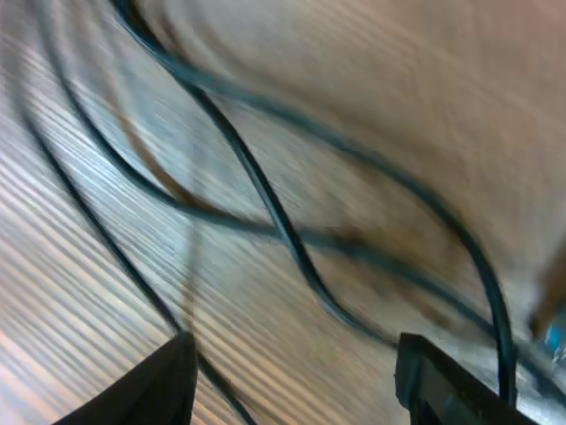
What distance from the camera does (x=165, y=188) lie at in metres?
0.130

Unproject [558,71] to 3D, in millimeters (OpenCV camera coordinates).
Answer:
(60, -31, 80)

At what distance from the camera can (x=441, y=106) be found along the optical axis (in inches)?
3.57

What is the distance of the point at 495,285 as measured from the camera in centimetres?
9.7

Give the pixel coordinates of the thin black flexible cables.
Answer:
(282, 230)

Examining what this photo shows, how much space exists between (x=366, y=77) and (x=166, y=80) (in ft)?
0.201

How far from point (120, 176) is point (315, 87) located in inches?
3.04

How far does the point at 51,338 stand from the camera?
0.182 metres

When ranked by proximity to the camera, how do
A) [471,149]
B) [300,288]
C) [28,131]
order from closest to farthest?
[471,149]
[300,288]
[28,131]

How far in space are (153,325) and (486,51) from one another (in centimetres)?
14.3

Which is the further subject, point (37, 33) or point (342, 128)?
point (37, 33)

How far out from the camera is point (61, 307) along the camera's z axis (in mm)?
172

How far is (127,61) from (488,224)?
4.57 inches

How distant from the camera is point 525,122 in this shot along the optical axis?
85 mm

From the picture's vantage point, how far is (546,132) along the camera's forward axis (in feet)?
0.274

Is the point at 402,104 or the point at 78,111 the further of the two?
the point at 78,111

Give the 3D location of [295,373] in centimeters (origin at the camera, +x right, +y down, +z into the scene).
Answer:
(0.4, 5.5, 13.2)

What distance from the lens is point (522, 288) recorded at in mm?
95
